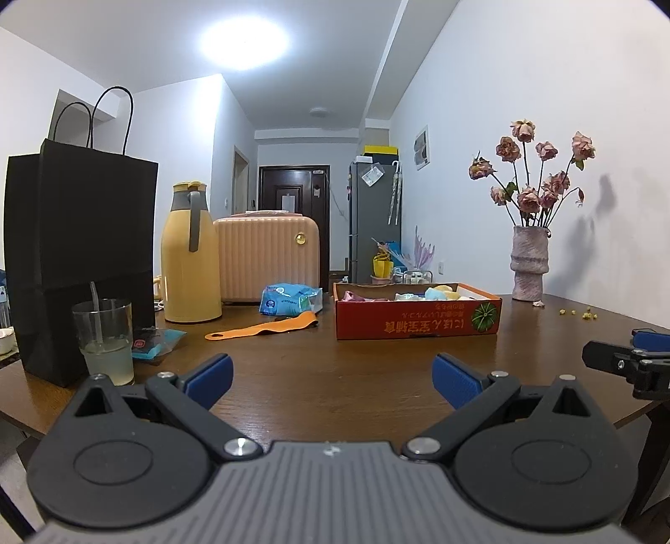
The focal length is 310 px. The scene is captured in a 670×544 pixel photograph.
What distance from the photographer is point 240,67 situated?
2.608m

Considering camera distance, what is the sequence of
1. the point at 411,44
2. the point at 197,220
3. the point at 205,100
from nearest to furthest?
the point at 197,220
the point at 411,44
the point at 205,100

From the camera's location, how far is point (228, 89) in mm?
3032

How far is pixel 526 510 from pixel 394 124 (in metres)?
4.084

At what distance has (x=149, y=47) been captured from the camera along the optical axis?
1890mm

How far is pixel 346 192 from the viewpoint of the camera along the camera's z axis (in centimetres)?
509.3

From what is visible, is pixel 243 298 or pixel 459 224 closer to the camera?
pixel 243 298

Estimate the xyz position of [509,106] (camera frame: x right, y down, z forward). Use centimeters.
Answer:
(84.3, -82.8, 115.6)

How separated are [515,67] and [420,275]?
1716mm

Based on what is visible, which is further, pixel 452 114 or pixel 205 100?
pixel 205 100

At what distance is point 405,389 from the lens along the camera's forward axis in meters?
0.361

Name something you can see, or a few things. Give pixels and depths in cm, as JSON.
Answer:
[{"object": "peach case", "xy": [268, 257], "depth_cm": 82.0}, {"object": "blue soft packet", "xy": [291, 299], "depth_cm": 72.0}, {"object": "black paper bag", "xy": [80, 260], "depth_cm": 32.4}, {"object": "pale drink", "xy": [108, 344], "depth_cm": 29.0}, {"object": "shallow red cardboard box", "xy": [417, 320], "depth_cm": 55.3}, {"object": "orange strap", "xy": [264, 329], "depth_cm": 59.7}]

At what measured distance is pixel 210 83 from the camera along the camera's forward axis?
2705mm

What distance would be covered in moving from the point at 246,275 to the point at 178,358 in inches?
16.16

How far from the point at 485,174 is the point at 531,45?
0.865 m

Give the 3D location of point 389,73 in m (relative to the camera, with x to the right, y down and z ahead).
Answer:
(0.548, -2.037, 2.570)

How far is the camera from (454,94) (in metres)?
1.755

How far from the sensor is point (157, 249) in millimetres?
2857
